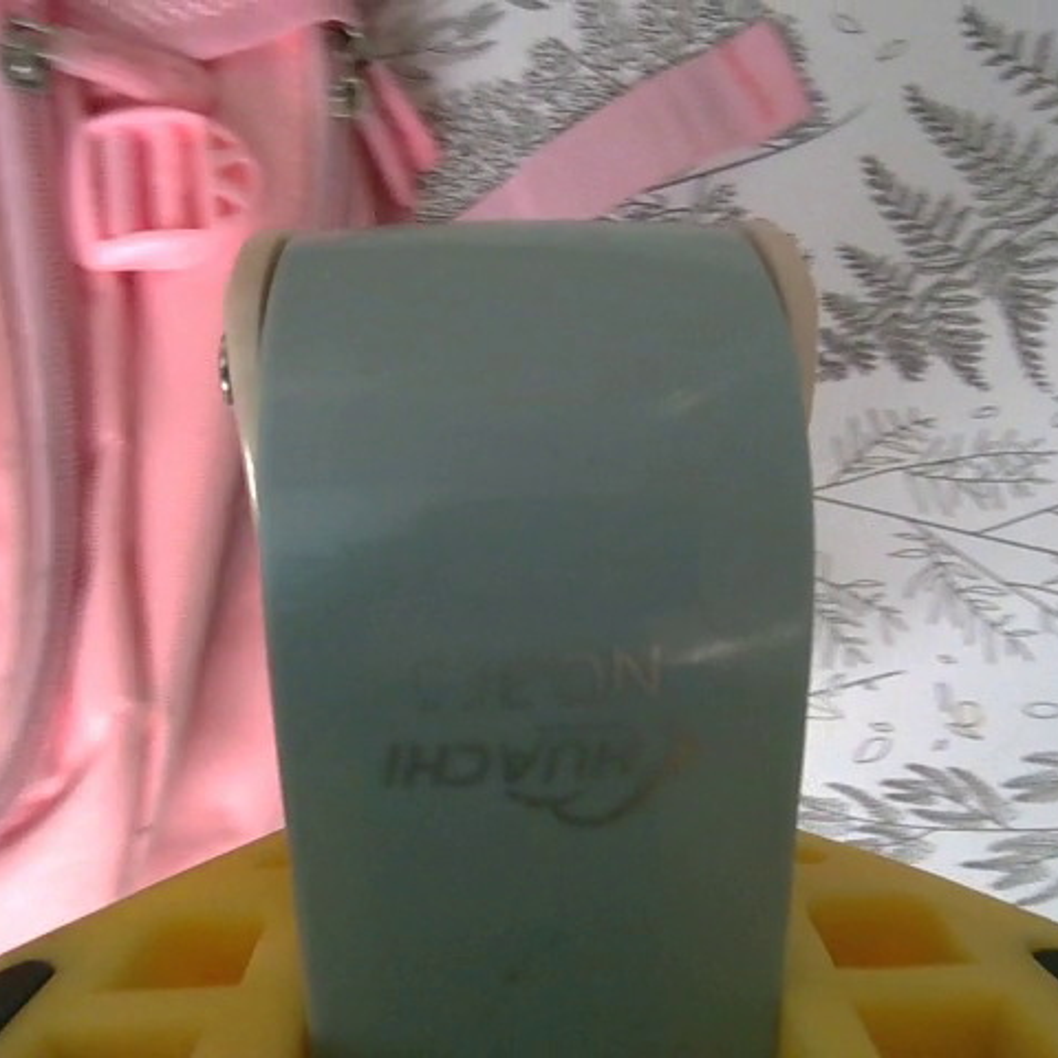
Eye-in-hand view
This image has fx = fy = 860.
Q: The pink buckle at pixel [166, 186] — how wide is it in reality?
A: 39 millimeters
